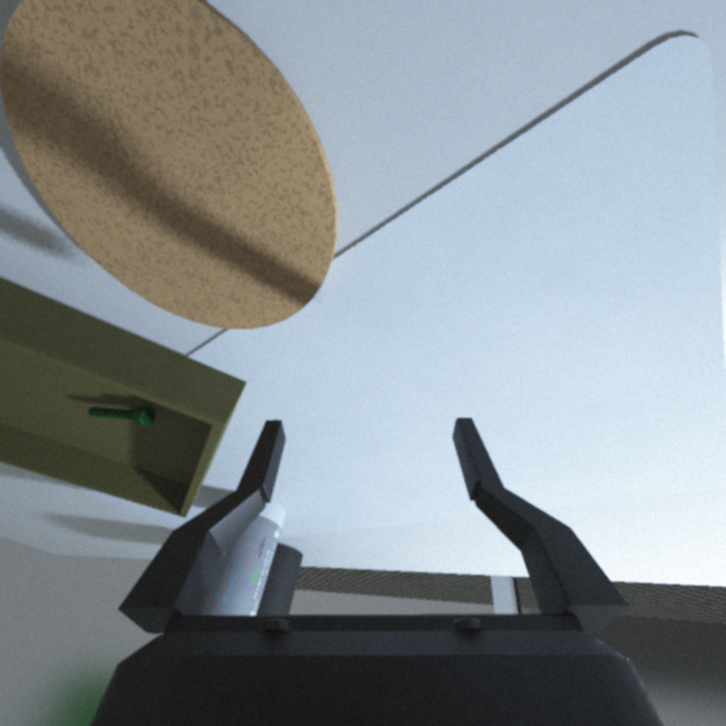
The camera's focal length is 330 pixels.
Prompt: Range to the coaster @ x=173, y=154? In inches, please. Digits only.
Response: 3.8

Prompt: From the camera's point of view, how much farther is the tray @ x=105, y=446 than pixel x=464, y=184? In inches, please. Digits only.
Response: 6.1

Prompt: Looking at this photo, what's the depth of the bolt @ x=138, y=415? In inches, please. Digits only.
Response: 7.5

